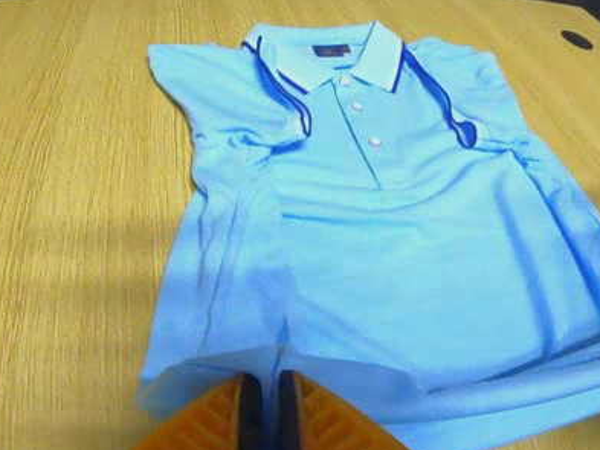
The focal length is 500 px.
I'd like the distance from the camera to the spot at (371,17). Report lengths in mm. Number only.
561
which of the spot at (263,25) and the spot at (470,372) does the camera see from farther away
spot at (263,25)
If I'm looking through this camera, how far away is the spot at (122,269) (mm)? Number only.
300
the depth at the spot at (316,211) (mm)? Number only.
341
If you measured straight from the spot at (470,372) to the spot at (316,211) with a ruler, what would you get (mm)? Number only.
162
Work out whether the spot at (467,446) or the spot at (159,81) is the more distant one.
spot at (159,81)
